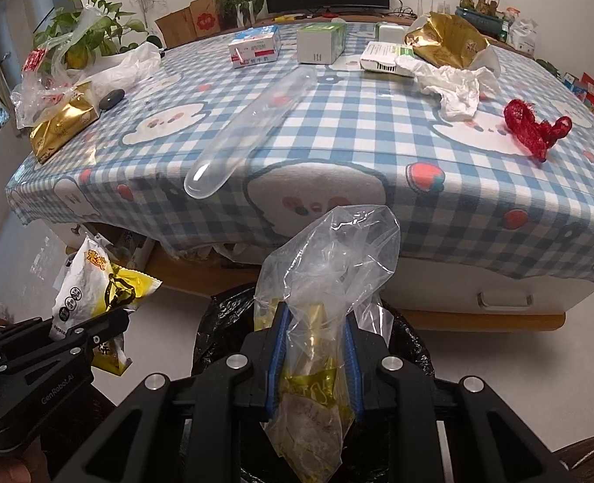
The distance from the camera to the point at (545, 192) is 13 cm.
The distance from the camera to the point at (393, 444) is 5 cm.
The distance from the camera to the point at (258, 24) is 121 cm.
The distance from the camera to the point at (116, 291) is 17 cm.
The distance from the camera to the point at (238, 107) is 24 cm.
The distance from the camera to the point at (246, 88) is 27 cm.
